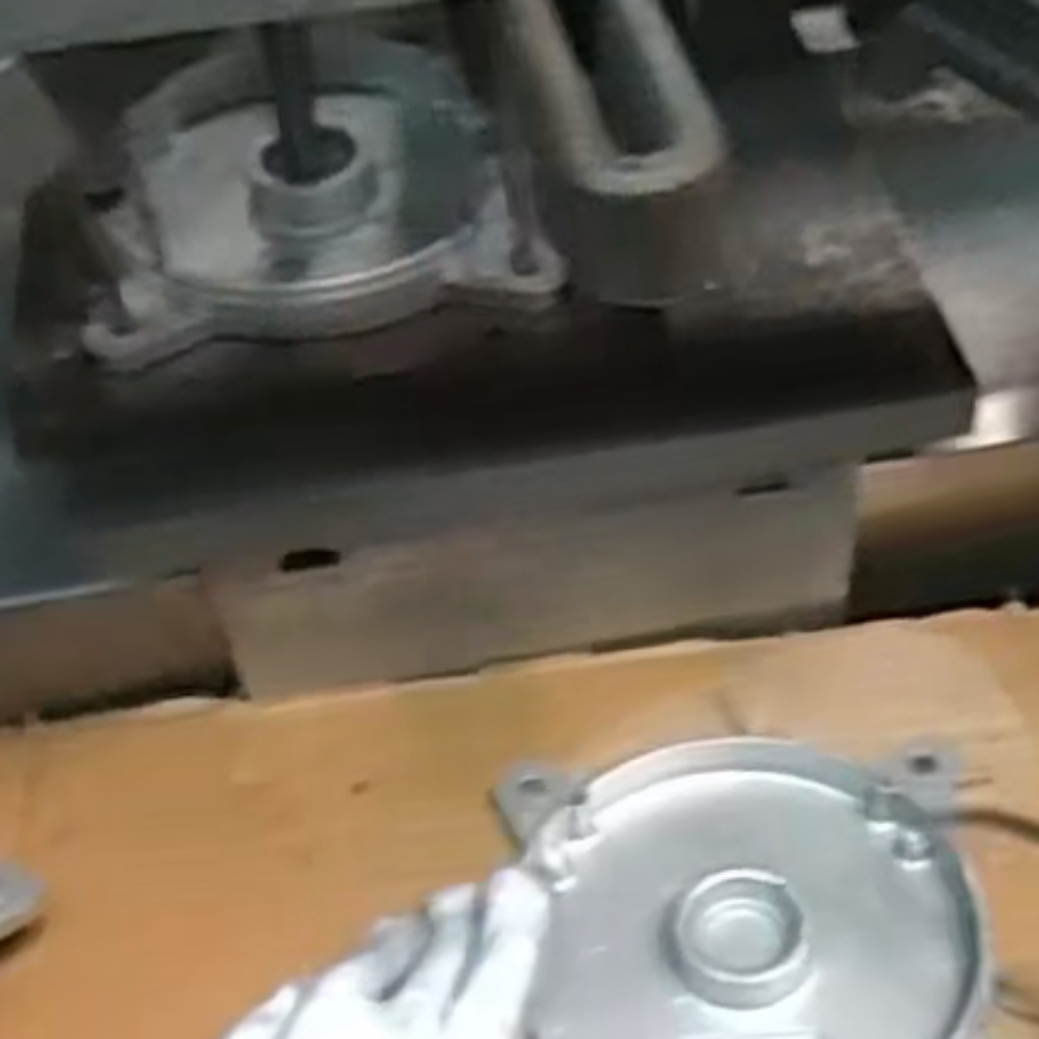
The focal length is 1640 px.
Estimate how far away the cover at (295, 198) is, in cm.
54.5
